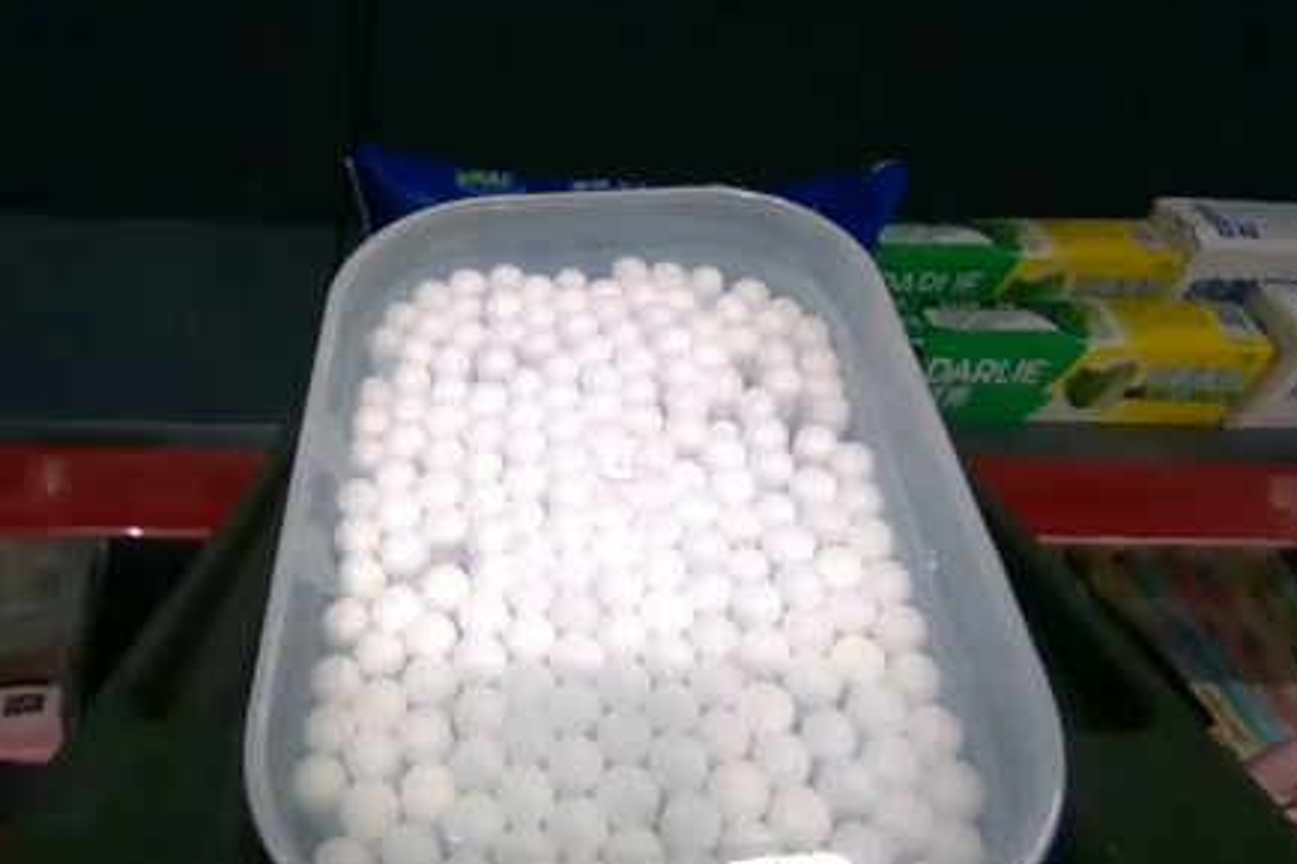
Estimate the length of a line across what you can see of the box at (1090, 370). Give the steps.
Actual span ~ 5.0 cm
Edge pixels: (1090, 418), (1092, 299)
Span in the image = sqrt((1092 - 1090)**2 + (418 - 299)**2) = 119 px
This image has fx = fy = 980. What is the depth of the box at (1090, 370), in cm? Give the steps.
Depth = focal length * actual span / span in the image = 980 * 5.0 / 119 = 41.2 cm
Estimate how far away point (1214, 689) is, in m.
0.81
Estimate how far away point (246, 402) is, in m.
0.40
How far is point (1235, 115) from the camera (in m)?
0.62
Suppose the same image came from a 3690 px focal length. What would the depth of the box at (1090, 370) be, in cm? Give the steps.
Depth = focal length * actual span / span in the image = 3690 * 5.0 / 119 = 155.0 cm
